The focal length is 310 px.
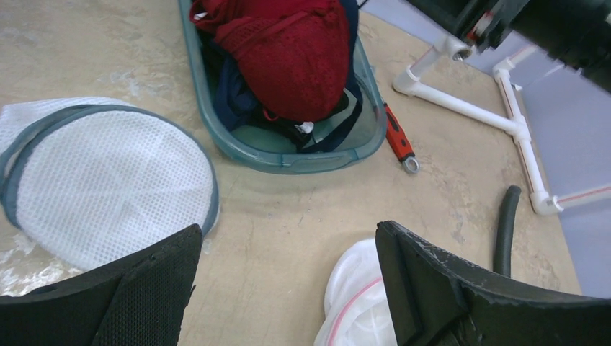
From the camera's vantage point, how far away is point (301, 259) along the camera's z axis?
0.387 meters

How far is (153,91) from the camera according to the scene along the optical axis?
0.377 meters

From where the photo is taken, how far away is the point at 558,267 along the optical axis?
2.079 ft

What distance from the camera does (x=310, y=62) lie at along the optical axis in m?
0.314

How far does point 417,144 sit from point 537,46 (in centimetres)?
36.1

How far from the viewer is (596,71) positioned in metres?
0.193

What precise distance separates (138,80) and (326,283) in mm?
342

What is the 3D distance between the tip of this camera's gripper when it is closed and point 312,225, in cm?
26.6

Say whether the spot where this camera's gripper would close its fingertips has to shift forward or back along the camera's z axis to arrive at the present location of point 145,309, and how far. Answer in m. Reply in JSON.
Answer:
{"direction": "back", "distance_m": 0.050}

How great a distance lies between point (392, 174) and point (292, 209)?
7.70 inches

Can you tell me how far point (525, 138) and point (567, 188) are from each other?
164mm

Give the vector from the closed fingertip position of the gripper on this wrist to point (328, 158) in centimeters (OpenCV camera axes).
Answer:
(2.9, -4.5, 20.8)

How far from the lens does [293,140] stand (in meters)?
0.405

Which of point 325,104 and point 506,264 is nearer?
point 325,104

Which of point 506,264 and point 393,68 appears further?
point 393,68

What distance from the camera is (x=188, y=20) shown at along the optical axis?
33.7 cm

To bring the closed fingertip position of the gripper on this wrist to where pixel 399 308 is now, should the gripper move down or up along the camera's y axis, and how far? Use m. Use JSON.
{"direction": "down", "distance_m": 0.029}

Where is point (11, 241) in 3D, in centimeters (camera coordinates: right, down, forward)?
(-26.4, 5.8, 27.1)

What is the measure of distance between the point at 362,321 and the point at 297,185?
186 millimetres

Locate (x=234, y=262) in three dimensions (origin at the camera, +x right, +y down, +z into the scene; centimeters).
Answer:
(-8.6, 9.8, 35.0)

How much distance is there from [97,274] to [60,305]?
0.082ft

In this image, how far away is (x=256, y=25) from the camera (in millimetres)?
298

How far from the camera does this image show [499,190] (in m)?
0.633

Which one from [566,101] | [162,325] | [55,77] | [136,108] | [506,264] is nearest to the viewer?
[162,325]

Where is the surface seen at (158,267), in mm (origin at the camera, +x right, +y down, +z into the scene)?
(-52, 31, 105)

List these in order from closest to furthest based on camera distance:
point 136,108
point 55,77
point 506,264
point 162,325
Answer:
1. point 162,325
2. point 136,108
3. point 55,77
4. point 506,264
